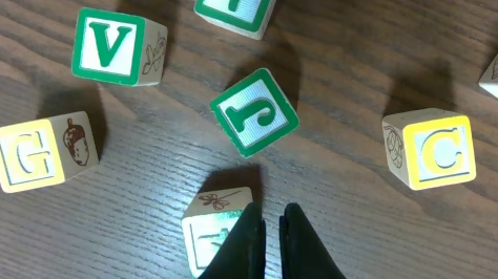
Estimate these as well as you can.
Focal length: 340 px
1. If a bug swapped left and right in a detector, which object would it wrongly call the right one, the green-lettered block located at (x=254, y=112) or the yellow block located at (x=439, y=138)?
the green-lettered block
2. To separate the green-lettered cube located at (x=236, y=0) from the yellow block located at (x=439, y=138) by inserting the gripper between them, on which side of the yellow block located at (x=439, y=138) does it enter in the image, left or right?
left
